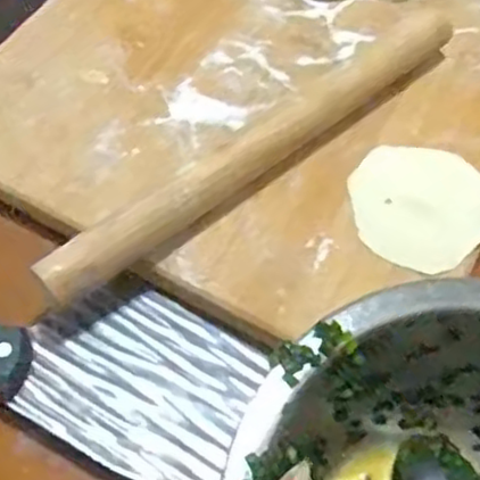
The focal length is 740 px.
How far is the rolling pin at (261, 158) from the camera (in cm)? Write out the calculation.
Endpoints: (45, 289), (451, 23)
Real span ≈ 25.4 cm
Span in pixels = sqrt((451 - 45)^2 + (289 - 23)^2) = 485 px
Depth = focal length * real span / span in pixels = 740 * 25.4 / 485 = 38.8 cm
